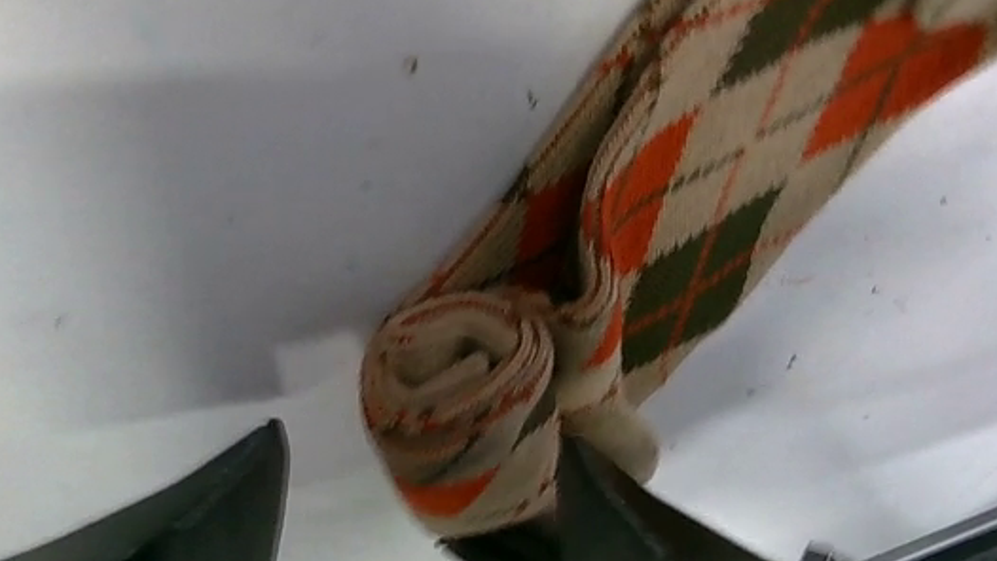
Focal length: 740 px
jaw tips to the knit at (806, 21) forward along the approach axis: 6.4cm
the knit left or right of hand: right
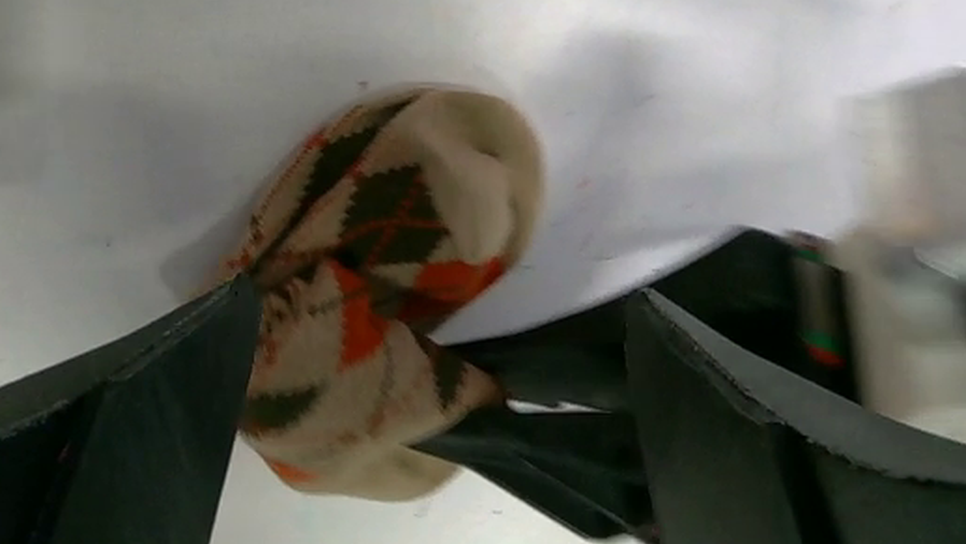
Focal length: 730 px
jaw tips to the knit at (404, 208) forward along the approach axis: 4.6cm
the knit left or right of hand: left
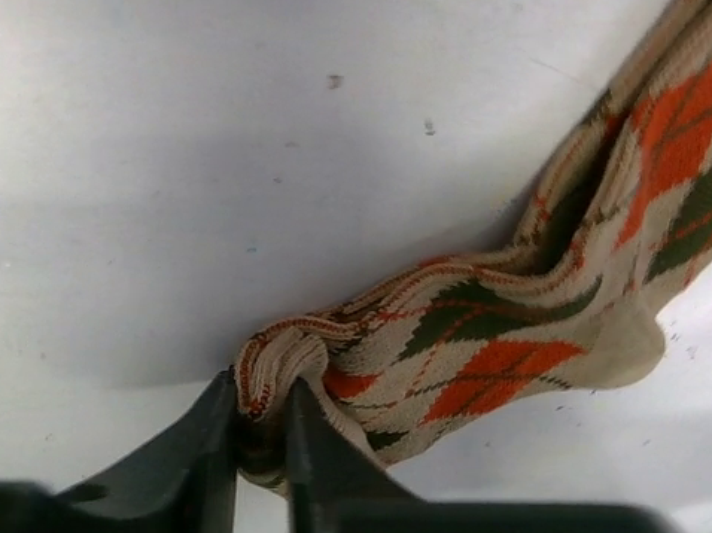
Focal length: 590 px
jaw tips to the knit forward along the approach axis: 3.9cm
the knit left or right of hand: right
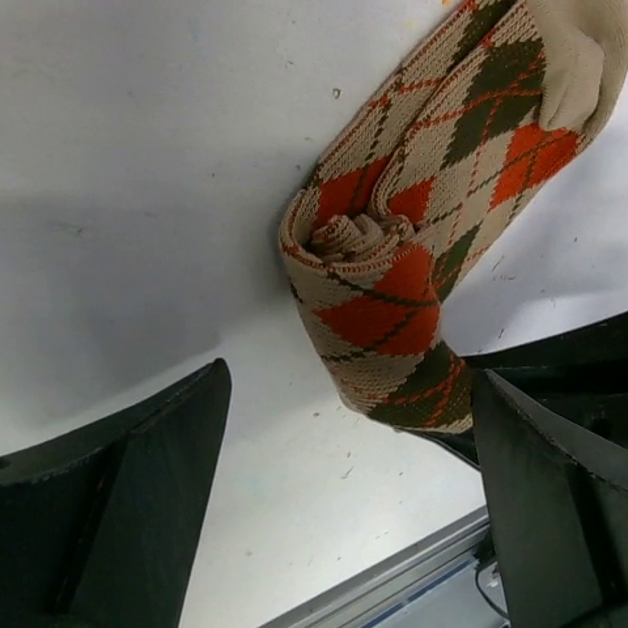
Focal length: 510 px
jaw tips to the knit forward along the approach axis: 8.4cm
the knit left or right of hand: right
